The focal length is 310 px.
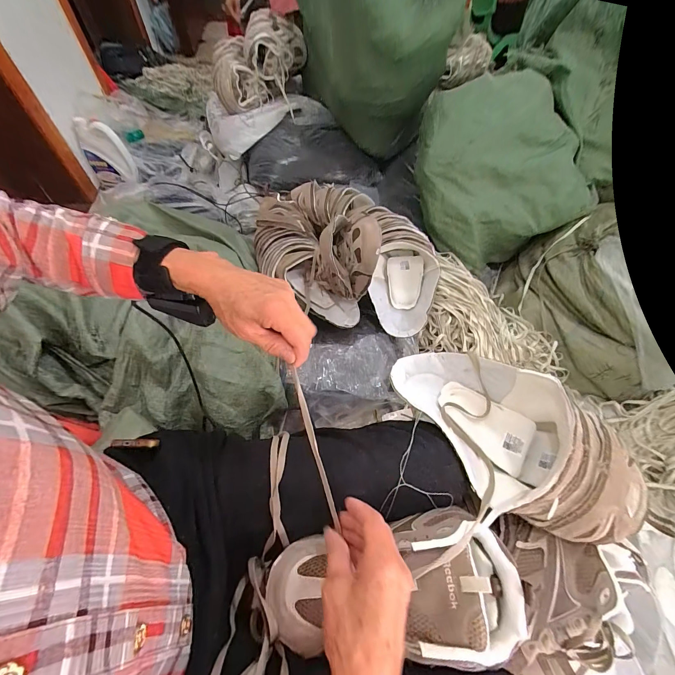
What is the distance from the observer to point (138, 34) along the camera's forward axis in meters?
1.666

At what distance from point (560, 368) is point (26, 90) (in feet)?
5.709

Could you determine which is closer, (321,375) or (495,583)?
(495,583)

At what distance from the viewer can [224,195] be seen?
106.5 cm

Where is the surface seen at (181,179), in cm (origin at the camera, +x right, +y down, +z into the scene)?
(-63.3, -64.3, 126.3)

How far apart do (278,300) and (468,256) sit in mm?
774

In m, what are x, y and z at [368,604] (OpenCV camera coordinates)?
(0.021, 0.185, 0.216)

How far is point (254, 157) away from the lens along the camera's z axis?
110.1 cm

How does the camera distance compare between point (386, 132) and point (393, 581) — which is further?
point (386, 132)

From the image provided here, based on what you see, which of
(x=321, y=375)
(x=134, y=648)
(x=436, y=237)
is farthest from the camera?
(x=436, y=237)

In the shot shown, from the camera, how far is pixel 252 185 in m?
1.065

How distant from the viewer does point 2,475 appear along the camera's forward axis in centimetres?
14.2

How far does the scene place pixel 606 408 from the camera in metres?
0.797

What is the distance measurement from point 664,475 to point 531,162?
0.820m

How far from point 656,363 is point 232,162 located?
1372mm

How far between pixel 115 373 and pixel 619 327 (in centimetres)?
115.3

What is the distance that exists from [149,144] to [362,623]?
1644 mm

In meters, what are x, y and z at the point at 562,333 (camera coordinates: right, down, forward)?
(0.589, -0.010, 0.815)

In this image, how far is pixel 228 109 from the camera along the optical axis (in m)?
1.087

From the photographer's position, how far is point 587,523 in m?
0.328

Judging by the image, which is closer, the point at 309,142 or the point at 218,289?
the point at 218,289

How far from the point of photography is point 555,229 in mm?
908

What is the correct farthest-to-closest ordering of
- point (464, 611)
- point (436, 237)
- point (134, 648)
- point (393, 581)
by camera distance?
point (436, 237), point (464, 611), point (393, 581), point (134, 648)
